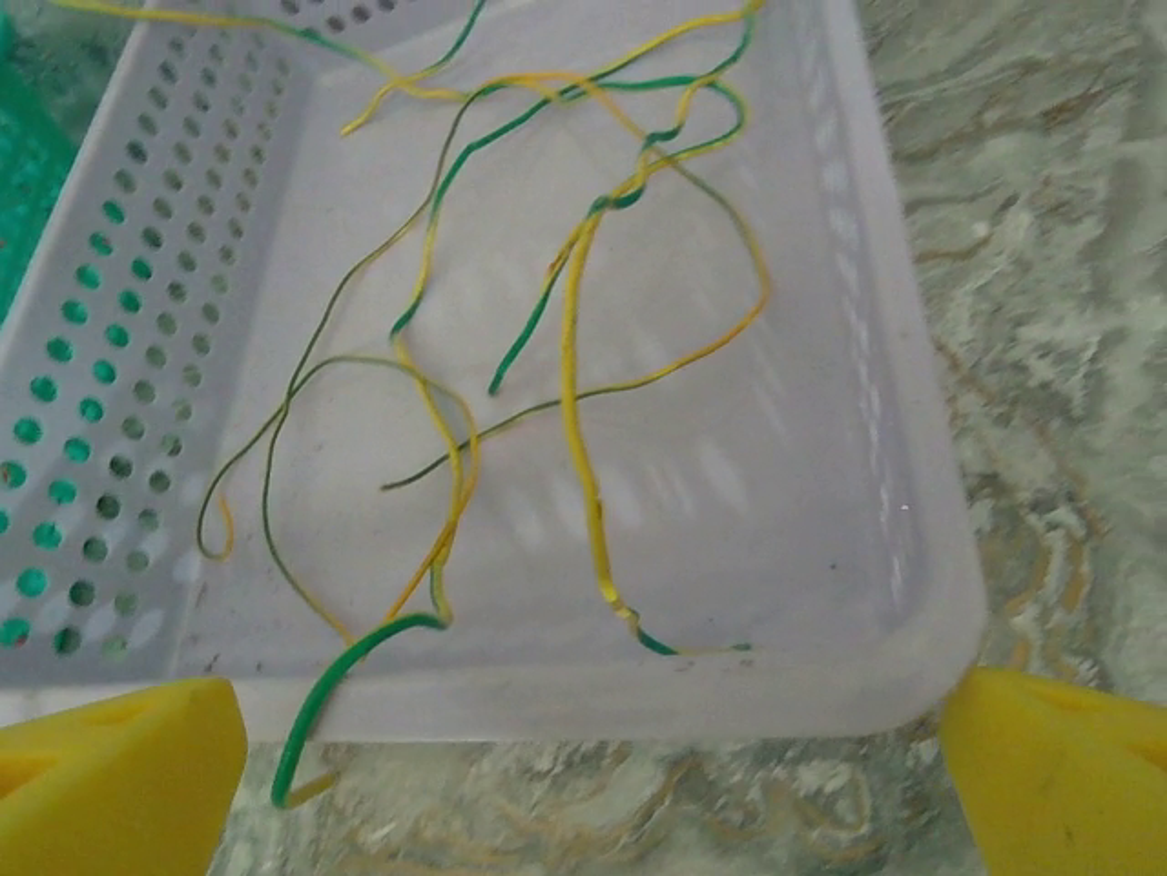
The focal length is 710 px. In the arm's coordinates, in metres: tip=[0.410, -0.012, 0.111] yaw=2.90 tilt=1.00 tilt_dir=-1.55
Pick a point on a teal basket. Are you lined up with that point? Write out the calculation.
Teal basket: pixel (39, 154)
Where the gripper would land, going straight down: (654, 730)
Gap right in the picture: about -0.231 m
Gap up in the picture: about 0.223 m
Picture right, in the arm's axes = (cos(yaw), sin(yaw)) = (cos(2.90), sin(2.90)) = (-0.971, 0.239)
Picture up, in the arm's axes = (-sin(yaw), cos(yaw)) = (-0.239, -0.971)
Move = gap right * picture right + gap up * picture up = -0.231 * (-0.971, 0.239) + 0.223 * (-0.239, -0.971) = (0.171, -0.272) m
Goal = tip + move = (0.410, -0.012) + (0.171, -0.272) = (0.581, -0.284) m
Distance to move = sqrt(0.171^2 + (-0.272)^2) = 0.321 m
Lined up (within 0.02 m)? 0.321 >= 0.02, so no
